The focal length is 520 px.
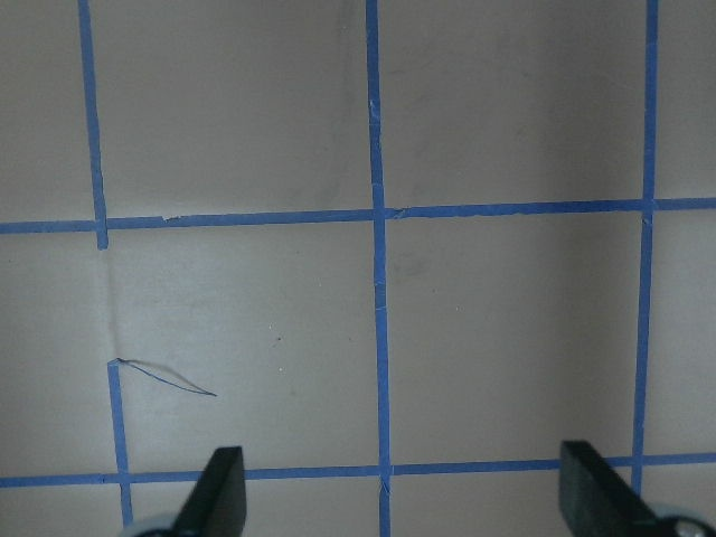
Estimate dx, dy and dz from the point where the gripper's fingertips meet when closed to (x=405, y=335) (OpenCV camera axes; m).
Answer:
(0.026, 0.004, 0.312)

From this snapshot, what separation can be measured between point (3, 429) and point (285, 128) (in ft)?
1.260

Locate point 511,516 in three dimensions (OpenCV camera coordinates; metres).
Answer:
(0.141, 0.242, 0.496)

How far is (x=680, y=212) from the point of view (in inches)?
18.03

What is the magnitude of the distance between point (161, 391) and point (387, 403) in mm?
209

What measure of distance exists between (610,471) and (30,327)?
49.9cm

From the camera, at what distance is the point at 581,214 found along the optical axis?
45.8 centimetres

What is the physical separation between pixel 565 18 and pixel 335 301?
0.313 m

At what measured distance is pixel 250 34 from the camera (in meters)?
0.437

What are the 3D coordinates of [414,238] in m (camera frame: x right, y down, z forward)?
(0.044, -0.023, 0.461)

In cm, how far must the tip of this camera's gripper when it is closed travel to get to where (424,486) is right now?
36.7

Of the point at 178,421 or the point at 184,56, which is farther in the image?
the point at 178,421

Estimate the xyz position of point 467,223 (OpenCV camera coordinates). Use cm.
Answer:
(9.1, -3.7, 45.9)

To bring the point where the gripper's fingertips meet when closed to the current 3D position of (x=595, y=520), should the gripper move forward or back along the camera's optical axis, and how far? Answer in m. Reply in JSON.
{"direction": "back", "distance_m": 0.037}

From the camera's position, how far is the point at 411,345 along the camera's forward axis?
0.473m

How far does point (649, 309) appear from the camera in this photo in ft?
1.540

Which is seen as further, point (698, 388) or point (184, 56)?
point (698, 388)

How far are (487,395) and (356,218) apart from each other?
20.3cm

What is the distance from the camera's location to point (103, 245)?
0.458 meters

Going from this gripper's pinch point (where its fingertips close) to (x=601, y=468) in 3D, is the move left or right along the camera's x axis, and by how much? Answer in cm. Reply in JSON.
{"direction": "right", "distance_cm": 4.8}

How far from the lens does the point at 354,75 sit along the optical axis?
0.442m

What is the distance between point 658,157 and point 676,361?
18.8 centimetres

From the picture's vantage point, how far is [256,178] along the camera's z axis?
45.3 cm

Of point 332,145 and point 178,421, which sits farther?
point 178,421

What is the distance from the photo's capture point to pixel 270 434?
48.3 centimetres
